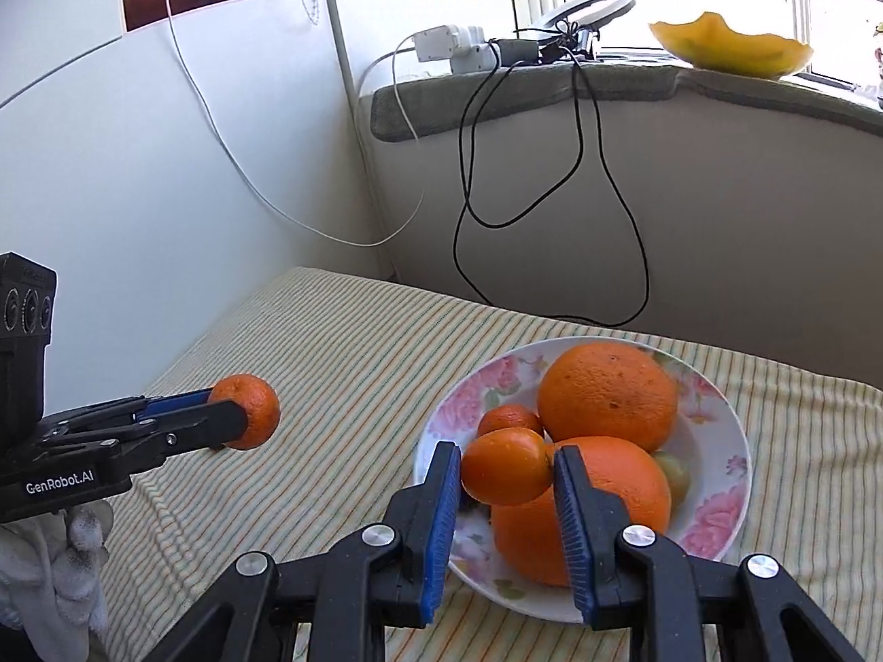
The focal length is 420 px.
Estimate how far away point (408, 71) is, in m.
0.52
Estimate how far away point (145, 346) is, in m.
0.35
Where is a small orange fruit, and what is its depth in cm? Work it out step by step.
Position in the image: (508, 469)
Edge pixels: (507, 428), (507, 506)
Span in the image = 506 - 428 = 78 px
True span ~ 2.1 cm
Distance = focal length * true span / span in the image = 420 * 2.1 / 78 = 11.3 cm
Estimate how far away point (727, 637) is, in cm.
5.5
